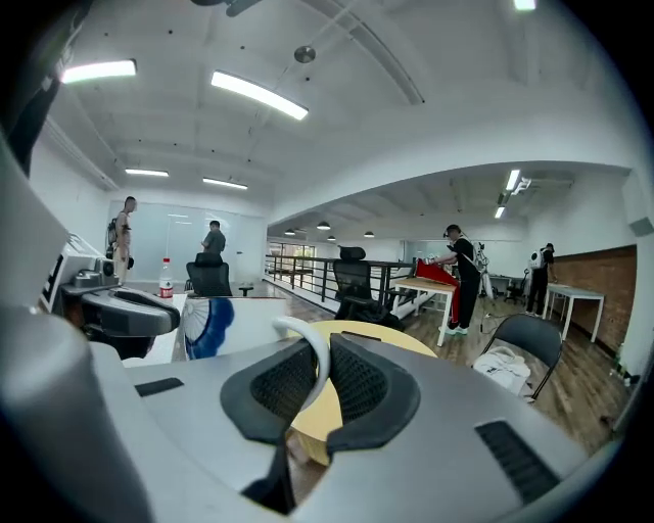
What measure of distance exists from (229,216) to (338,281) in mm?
4932

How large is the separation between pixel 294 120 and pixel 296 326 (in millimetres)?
3754

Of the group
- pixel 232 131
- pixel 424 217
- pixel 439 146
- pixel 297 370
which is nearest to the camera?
pixel 297 370

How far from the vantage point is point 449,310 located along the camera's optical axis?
1.505 meters

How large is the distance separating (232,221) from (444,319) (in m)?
5.945

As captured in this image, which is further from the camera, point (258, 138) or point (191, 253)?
point (191, 253)

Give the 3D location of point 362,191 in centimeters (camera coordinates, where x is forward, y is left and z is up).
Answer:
(251.8, -64.9, 116.1)

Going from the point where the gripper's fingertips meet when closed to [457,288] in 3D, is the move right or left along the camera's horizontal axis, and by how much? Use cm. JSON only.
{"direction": "right", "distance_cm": 180.2}

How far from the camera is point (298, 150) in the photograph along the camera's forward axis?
3.468 meters

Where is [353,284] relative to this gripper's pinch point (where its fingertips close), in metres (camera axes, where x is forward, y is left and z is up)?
(1.422, -0.291, -0.209)

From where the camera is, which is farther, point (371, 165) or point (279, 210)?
point (279, 210)

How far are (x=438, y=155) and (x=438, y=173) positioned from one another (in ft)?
0.807

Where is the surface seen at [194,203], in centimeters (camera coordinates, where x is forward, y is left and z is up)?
(393.5, 415.1, 174.9)

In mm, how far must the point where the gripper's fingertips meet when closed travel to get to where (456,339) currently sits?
2659

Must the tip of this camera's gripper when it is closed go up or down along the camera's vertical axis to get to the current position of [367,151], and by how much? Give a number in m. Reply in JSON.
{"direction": "up", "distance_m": 1.949}

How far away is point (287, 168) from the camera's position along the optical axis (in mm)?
4244

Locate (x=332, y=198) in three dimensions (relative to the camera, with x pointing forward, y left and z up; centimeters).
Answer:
(304.9, -16.1, 122.7)

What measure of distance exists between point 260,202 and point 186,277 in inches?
139.78

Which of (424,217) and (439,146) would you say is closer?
(439,146)

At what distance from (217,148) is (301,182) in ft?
8.316

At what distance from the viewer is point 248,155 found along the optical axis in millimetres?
3582

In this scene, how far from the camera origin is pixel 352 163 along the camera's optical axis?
2653 mm

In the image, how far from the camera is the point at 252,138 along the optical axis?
9.665 ft

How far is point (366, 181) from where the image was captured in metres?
2.432

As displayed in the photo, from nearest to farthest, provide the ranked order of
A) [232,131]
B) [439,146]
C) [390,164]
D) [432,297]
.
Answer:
[439,146]
[390,164]
[232,131]
[432,297]

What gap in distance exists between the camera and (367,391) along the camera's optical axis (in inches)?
2.59

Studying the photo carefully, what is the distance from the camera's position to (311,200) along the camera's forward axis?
3605mm
